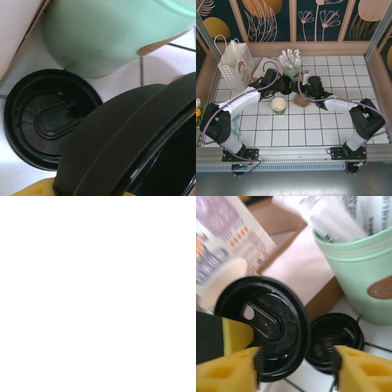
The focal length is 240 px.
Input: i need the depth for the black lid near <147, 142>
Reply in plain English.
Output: The camera is separated from the black lid near <147, 142> by 5.6 cm.
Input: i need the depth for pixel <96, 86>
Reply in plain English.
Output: The camera is separated from pixel <96, 86> by 26.8 cm.
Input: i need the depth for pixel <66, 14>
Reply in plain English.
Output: The camera is separated from pixel <66, 14> by 20.7 cm.
